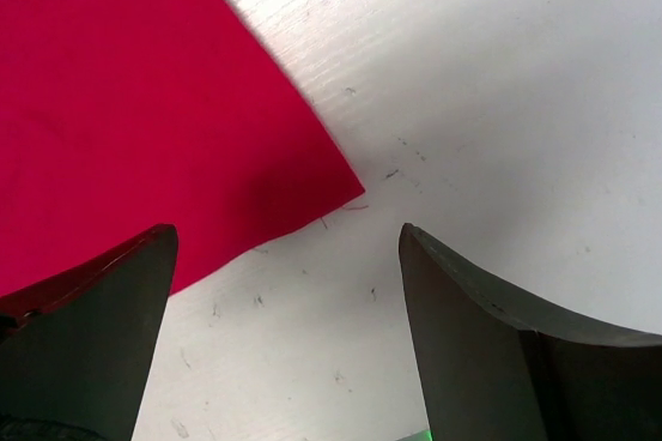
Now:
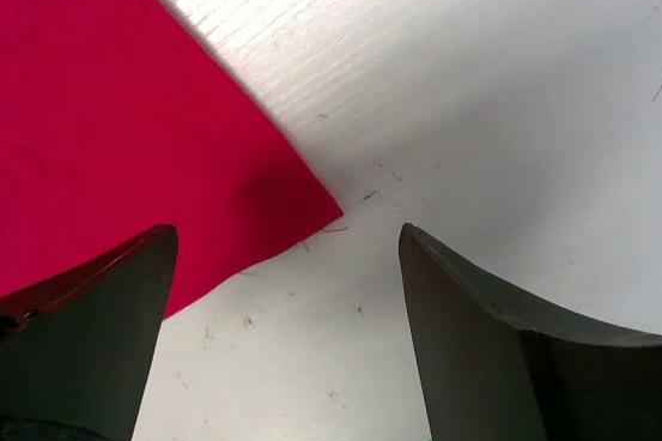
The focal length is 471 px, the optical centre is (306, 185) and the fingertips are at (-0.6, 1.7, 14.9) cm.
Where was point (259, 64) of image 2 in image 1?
[289, 33]
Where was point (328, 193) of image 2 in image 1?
[351, 169]
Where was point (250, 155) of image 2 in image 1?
[274, 127]
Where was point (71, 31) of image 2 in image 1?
out of view
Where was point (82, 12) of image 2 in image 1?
out of view
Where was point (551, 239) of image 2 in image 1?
[569, 224]
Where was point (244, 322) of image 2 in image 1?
[254, 301]
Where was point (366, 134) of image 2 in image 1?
[393, 111]
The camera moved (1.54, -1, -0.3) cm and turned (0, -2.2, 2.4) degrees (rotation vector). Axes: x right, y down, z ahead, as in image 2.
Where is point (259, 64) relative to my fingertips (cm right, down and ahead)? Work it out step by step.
In image 1: (289, 33)
Lens distortion: small
With the camera's turn undone = (289, 33) rotated by (0, 2.2, -2.4) degrees = (301, 34)
Shift in x = 301 − 259 = 42 px
Pixels from centre = 301 − 306 = -5 px
Depth = (focal length × move right − pixels from centre × move ahead) ÷ shift = (471 × 1.54 − (-5) × (-0.3)) ÷ 42 = (725.34 − 1.5) ÷ 42 = 723.84 ÷ 42 = 17.2 cm
Right of the camera = (x − centre x) × depth ÷ focal length = (259 − 306) × 17.2 ÷ 471 = -1.7 cm
Down from the camera = (y − centre y) × depth ÷ focal length = (64 − 185) × 17.2 ÷ 471 = -4.4 cm
From the fingertips = (right, down, depth) − fingertips = (-1.7, -4.4, 17.2) − (-0.6, 1.7, 14.9) = (-1.1, -6.1, 2.3) cm
Is that point where the fingertips would close? no
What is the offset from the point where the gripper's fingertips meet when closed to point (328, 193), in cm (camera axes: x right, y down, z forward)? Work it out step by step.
In image 1: (351, 169)
Lens distortion: small
With the camera's turn undone = (351, 169) rotated by (0, 2.2, -2.4) degrees = (369, 167)
Shift in x = 369 − 328 = 41 px
Pixels from centre = 369 − 306 = 63 px
Depth = (focal length × move right − pixels from centre × move ahead) ÷ shift = (471 × 1.54 − 63 × (-0.3)) ÷ 41 = (725.34 − (-18.9)) ÷ 41 = 744.24 ÷ 41 = 18.2 cm
Right of the camera = (x − centre x) × depth ÷ focal length = (328 − 306) × 18.2 ÷ 471 = 0.9 cm
Down from the camera = (y − centre y) × depth ÷ focal length = (193 − 185) × 18.2 ÷ 471 = 0.3 cm
From the fingertips = (right, down, depth) − fingertips = (0.9, 0.3, 18.2) − (-0.6, 1.7, 14.9) = (1.5, -1.4, 3.3) cm
Is that point where the fingertips would close? no
